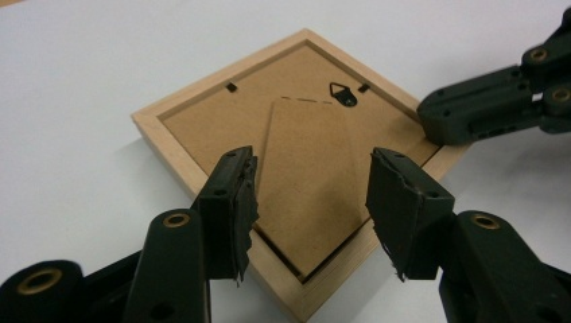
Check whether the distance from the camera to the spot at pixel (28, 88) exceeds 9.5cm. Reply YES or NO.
YES
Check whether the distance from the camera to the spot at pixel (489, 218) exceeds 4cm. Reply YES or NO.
YES
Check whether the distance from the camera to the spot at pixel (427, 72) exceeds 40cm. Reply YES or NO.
NO
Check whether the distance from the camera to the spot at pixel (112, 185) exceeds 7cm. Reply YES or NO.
YES
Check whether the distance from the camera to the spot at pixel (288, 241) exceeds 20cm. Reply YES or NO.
NO
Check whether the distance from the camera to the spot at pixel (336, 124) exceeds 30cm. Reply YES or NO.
NO
